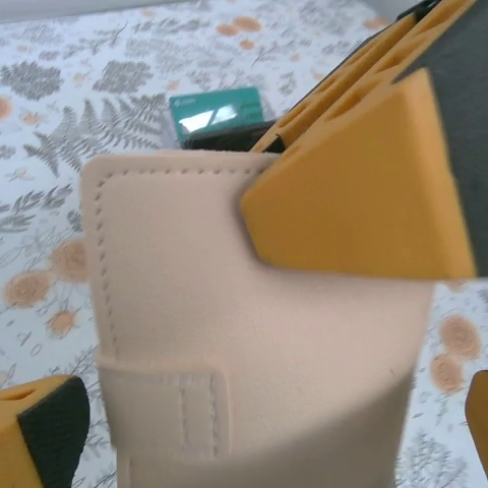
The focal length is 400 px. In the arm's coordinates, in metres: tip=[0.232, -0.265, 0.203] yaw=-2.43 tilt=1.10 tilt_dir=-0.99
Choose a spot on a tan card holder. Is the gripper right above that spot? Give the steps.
Tan card holder: at (249, 373)
Spot straight below the gripper: (275, 393)
Gap right in the picture ~ -0.008 m
Gap up in the picture ~ -0.001 m
Picture right, in the arm's axes = (cos(yaw), sin(yaw)) = (cos(-2.43), sin(-2.43)) = (-0.757, -0.653)
Picture up, in the arm's axes = (-sin(yaw), cos(yaw)) = (0.653, -0.757)
Move = gap right * picture right + gap up * picture up = -0.008 * (-0.757, -0.653) + (-0.001) * (0.653, -0.757) = (0.005, 0.006) m
Target = tip + move = (0.232, -0.265) + (0.005, 0.006) = (0.237, -0.259) m
Length of the move = sqrt(0.005**2 + 0.006**2) = 0.008 m
Lined up (within 0.02 m)? 0.008 < 0.02, so yes
